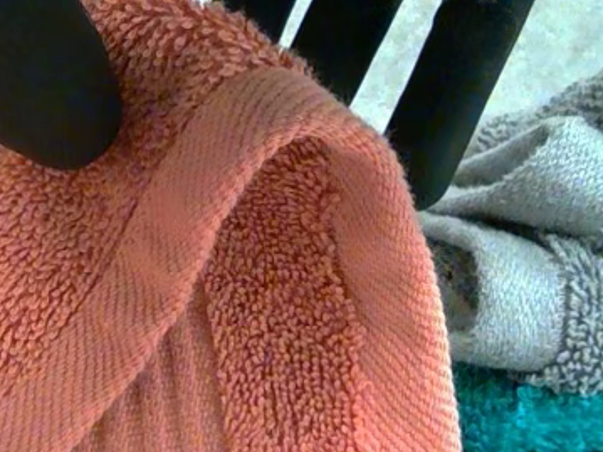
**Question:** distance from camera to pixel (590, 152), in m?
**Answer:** Looks like 0.144 m.

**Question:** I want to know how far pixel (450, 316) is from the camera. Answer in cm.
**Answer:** Estimated at 15.9 cm.

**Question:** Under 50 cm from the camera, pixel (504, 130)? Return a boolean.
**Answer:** True

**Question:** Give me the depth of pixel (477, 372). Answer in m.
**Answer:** About 0.152 m from the camera.

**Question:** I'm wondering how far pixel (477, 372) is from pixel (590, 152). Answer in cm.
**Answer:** Estimated: 5.2 cm.

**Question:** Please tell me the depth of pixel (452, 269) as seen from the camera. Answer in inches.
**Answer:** Its depth is about 6.6 in.

